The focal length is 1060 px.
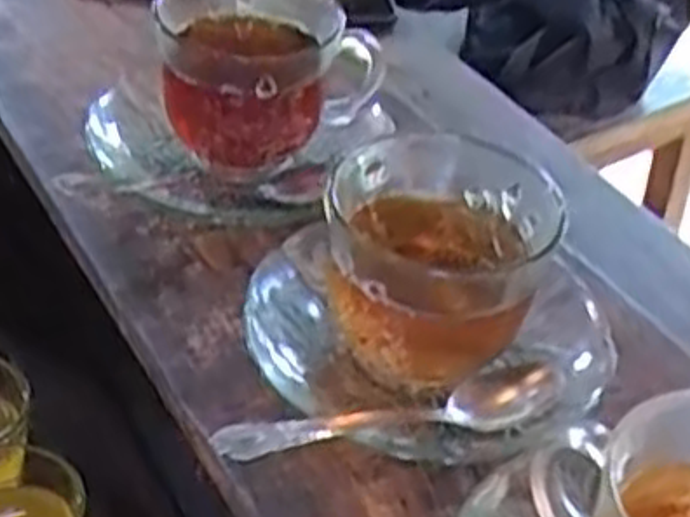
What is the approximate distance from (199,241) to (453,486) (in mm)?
161

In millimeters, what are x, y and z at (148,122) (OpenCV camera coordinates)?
(-95, -66, 515)

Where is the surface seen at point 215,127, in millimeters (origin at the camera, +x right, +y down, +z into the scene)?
(-56, -56, 458)

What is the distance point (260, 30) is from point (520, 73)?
22.65 inches

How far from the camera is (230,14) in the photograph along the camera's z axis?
1.640 feet

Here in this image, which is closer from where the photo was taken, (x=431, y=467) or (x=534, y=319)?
(x=431, y=467)

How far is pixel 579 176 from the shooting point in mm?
809

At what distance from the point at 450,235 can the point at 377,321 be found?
6.8cm

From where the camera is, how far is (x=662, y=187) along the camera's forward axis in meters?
1.260

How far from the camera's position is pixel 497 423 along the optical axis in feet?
1.241

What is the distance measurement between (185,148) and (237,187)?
0.042m

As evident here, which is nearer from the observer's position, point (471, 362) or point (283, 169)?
point (471, 362)

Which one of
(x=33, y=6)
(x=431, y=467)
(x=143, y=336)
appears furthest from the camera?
(x=33, y=6)

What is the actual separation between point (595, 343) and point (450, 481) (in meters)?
0.083

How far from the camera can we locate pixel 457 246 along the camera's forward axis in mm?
421

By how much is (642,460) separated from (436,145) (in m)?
0.144

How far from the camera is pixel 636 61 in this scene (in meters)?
1.063

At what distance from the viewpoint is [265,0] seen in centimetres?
51.0

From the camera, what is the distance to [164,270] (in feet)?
1.435

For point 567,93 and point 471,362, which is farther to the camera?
point 567,93

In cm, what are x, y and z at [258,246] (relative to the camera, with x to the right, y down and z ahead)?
(-3.6, -0.5, 44.7)

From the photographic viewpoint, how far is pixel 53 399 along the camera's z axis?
0.588 m

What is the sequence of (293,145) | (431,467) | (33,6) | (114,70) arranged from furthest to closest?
(33,6)
(114,70)
(293,145)
(431,467)
